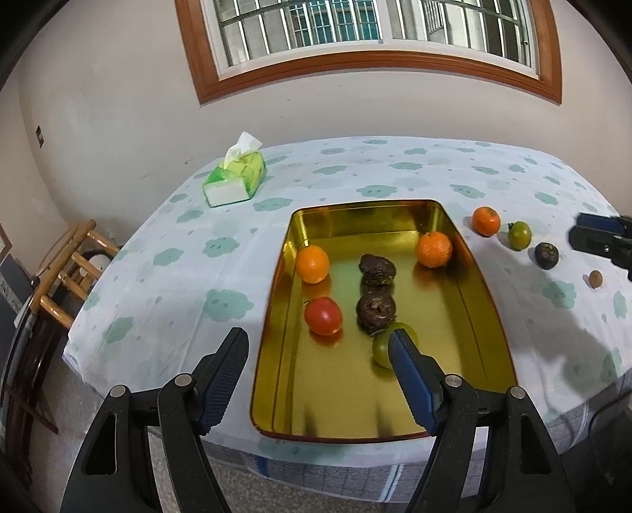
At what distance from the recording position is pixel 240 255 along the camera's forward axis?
313 millimetres

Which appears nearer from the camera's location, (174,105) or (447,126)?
(447,126)

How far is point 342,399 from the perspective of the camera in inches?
6.56

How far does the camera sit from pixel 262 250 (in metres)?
0.313

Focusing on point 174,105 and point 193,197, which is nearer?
point 193,197

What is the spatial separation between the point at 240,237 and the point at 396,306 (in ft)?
0.780

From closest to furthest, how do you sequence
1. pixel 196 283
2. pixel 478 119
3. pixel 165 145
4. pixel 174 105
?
1. pixel 196 283
2. pixel 478 119
3. pixel 174 105
4. pixel 165 145

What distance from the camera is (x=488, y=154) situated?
46.6cm

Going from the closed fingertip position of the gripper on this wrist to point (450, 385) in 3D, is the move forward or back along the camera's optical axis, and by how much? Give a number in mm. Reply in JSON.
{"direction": "back", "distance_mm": 62}

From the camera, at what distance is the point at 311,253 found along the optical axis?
0.794 ft

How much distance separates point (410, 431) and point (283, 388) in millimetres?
107

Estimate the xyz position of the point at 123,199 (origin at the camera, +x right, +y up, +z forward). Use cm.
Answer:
(-123.0, 43.3, 114.0)

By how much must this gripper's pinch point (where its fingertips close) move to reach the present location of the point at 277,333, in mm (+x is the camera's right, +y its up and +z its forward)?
(-33, -19, 63)

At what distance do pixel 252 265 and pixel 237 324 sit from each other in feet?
0.285

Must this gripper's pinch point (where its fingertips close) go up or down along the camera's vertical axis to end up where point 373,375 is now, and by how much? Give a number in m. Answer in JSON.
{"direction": "down", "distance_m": 0.051}

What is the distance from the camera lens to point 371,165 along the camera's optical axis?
455 millimetres

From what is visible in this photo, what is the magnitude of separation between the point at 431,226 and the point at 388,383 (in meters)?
0.192

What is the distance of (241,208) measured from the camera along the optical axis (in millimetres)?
410

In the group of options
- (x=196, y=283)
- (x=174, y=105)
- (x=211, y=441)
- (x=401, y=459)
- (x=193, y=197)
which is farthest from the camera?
(x=174, y=105)

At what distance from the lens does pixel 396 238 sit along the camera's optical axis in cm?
28.2

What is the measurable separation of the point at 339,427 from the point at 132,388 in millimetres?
224

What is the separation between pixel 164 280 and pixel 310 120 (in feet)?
2.465

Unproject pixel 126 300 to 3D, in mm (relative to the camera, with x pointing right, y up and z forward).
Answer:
(-293, -51, 288)

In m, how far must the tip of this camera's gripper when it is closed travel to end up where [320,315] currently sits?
0.068

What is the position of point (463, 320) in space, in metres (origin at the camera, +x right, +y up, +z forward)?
(0.136, -0.049, 0.193)

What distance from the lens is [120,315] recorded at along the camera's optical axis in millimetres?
268
